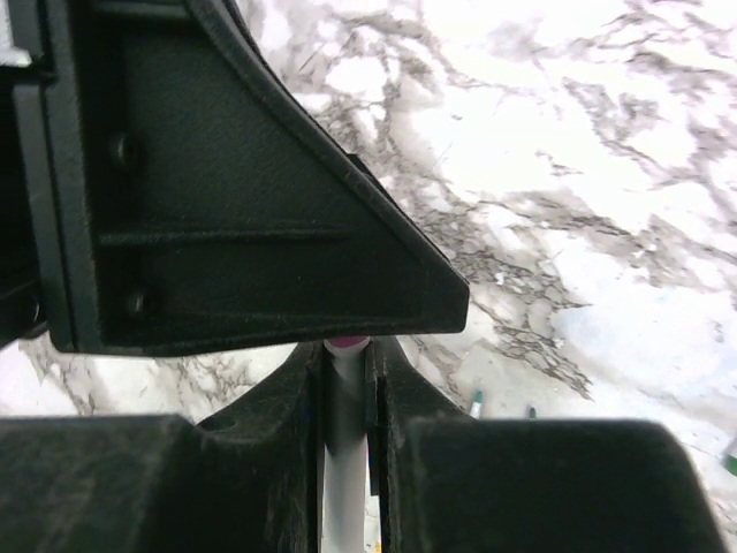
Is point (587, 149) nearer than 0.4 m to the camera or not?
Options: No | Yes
Yes
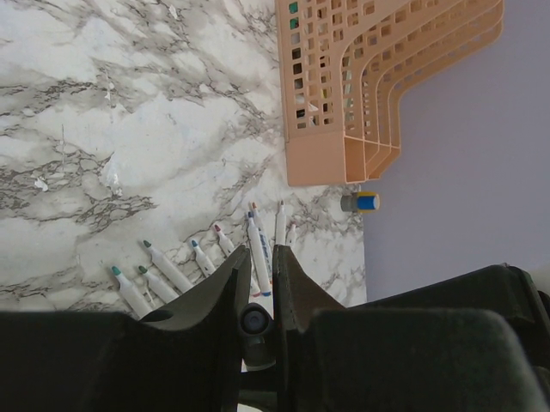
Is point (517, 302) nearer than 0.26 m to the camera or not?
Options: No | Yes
Yes
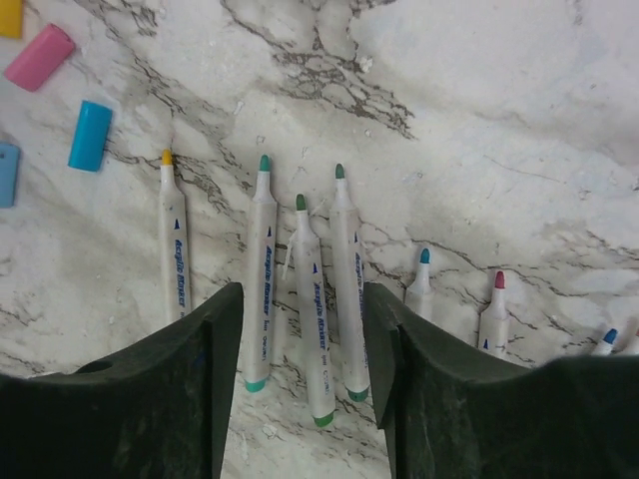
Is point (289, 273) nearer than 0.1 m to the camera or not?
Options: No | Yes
No
